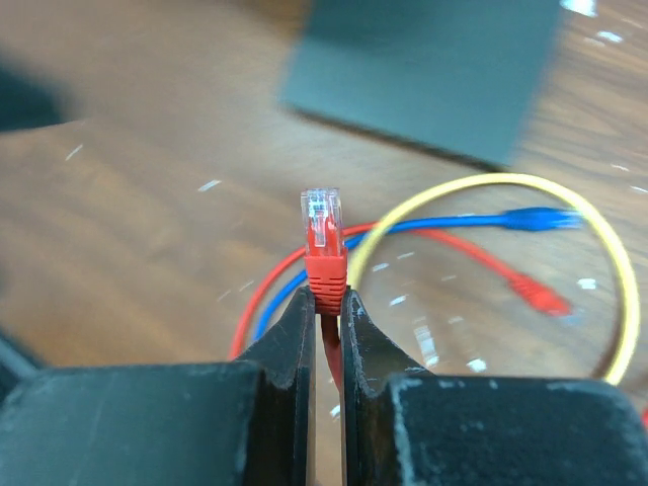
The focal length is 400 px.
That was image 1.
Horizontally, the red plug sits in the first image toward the right.
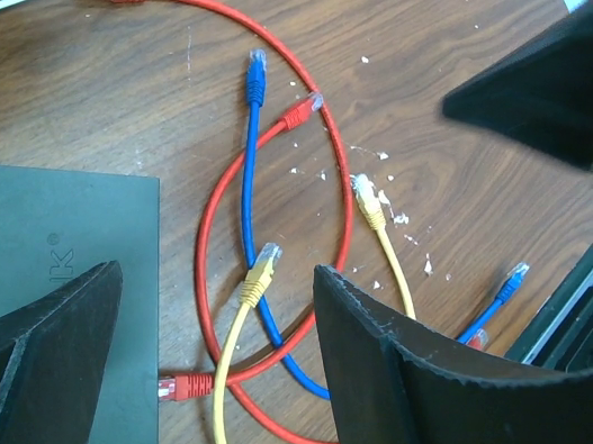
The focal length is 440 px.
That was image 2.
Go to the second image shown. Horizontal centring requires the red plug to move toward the right.
